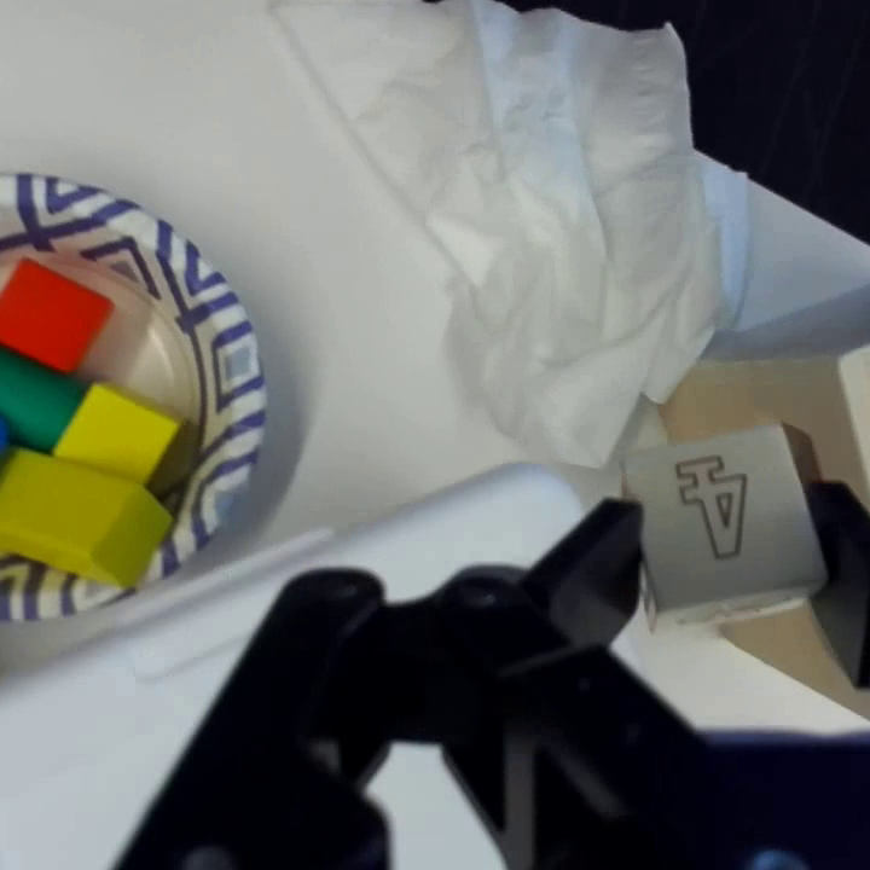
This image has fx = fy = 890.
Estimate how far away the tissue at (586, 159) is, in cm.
39.4
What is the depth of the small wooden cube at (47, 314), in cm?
32.1
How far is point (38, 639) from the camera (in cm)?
34.6
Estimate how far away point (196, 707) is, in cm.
24.9
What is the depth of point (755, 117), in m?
1.367
